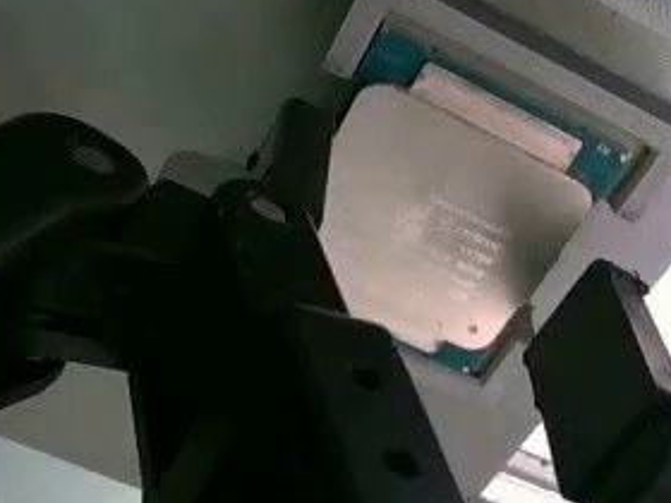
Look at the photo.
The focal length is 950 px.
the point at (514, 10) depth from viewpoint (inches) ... 6
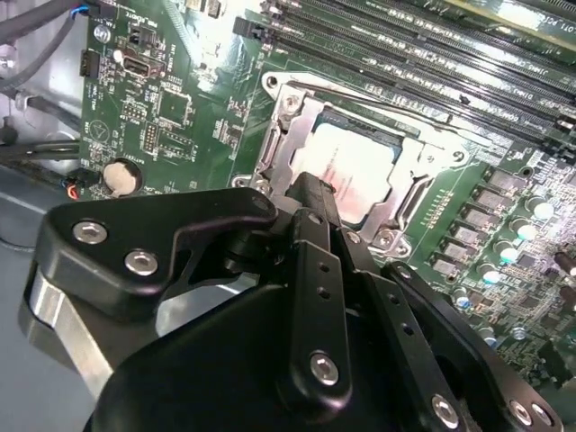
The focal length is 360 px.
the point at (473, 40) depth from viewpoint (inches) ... 6
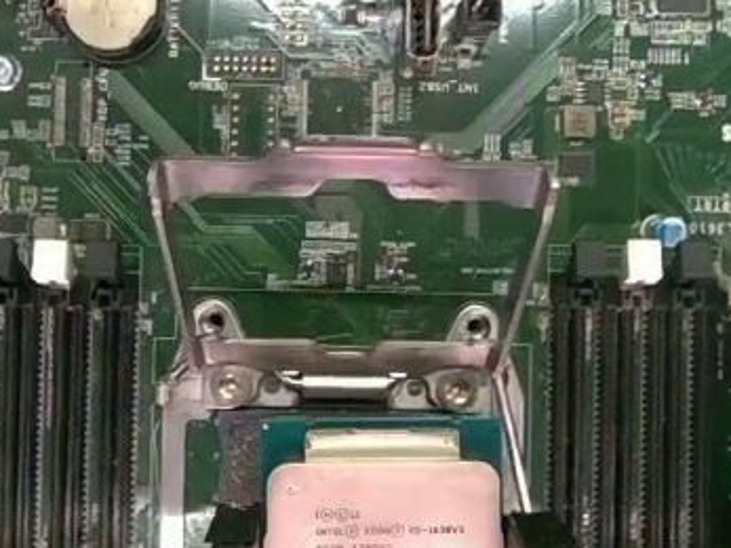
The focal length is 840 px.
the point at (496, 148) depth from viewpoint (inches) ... 7
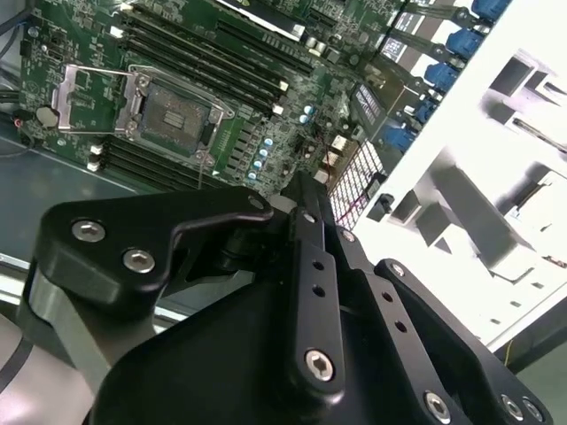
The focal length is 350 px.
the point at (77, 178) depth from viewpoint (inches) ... 14
